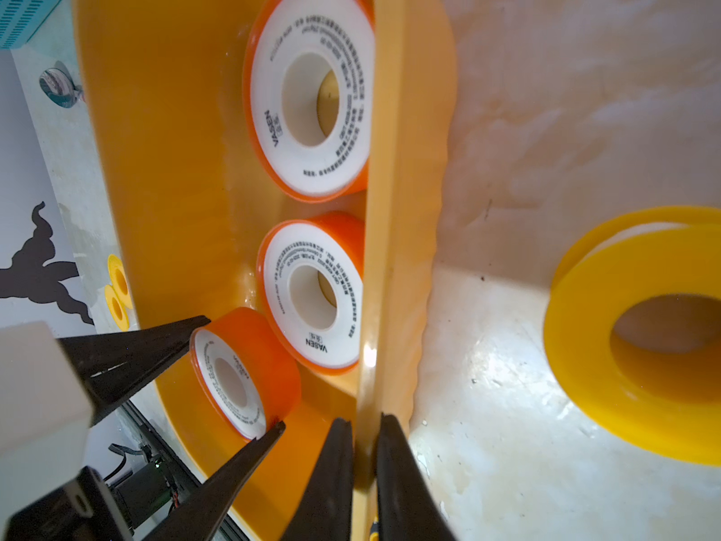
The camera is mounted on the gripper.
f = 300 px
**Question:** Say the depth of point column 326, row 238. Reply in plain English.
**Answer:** Point column 326, row 238 sits 5.1 in from the camera.

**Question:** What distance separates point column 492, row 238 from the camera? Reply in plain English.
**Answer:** Point column 492, row 238 appears at a camera distance of 4.5 in.

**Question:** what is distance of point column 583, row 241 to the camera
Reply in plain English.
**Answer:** Relative to the camera, point column 583, row 241 sits at a depth of 3.8 in.

